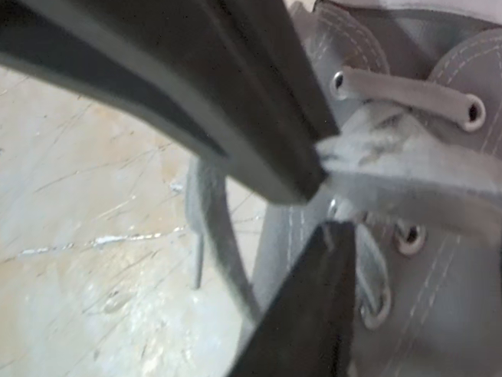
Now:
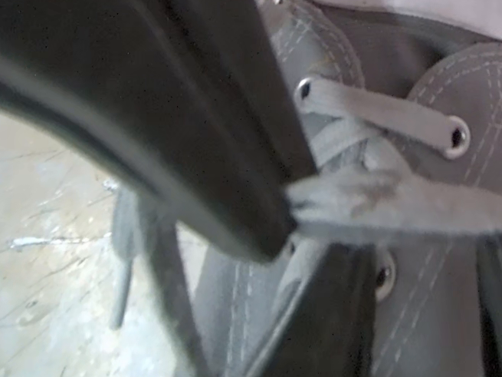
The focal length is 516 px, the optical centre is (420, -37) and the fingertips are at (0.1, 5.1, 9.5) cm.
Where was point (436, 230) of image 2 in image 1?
[436, 180]
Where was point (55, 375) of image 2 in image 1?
[137, 353]
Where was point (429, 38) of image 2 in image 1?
[444, 28]
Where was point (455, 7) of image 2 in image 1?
[465, 0]
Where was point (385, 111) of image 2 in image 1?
[408, 92]
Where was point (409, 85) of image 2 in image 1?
[428, 69]
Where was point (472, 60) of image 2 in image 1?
[483, 44]
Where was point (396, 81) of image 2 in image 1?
[417, 67]
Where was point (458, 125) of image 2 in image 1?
[474, 102]
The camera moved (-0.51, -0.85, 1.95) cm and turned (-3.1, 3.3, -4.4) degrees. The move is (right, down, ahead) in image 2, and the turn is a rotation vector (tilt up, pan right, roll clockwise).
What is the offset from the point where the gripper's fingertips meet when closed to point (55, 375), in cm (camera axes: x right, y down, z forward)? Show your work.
Match in image 1: (137, 353)
Lens distortion: small
Corrected for the turn = (137, 353) rotated by (3.1, -3.3, 4.4) degrees = (80, 300)
Disparity in y = 300 − 375 = -75 px
Pixels from centre = 300 − (-37) = 337 px
Depth = (focal length × move down − pixels from centre × move ahead) ÷ disparity = (516 × (-0.85) − 337 × 1.95) ÷ (-75) = (-438.6 − 657.15) ÷ (-75) = -1095.75 ÷ (-75) = 14.6 cm
Right of the camera ≈ -10.4 cm
Down from the camera ≈ 10.9 cm
From the fingertips = (right, down, depth) − fingertips = (-10.4, 10.9, 14.6) − (0.1, 5.1, 9.5) = (-10.5, 5.8, 5.1) cm
Between the fingers? no
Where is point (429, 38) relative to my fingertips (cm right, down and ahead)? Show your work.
Match in image 1: (444, 28)
Lens distortion: small
Corrected for the turn = (444, 28) rotated by (3.1, -3.3, 4.4) degrees = (410, 0)
Disparity in y = 0 − 38 = -38 px
Pixels from centre = 0 − (-37) = 37 px
Depth = (focal length × move down − pixels from centre × move ahead) ÷ disparity = (516 × (-0.85) − 37 × 1.95) ÷ (-38) = (-438.6 − 72.15) ÷ (-38) = -510.75 ÷ (-38) = 13.4 cm
Right of the camera ≈ 0.2 cm
Down from the camera ≈ 1.8 cm
From the fingertips = (right, down, depth) − fingertips = (0.2, 1.8, 13.4) − (0.1, 5.1, 9.5) = (0.1, -3.3, 3.9) cm
Between the fingers? no
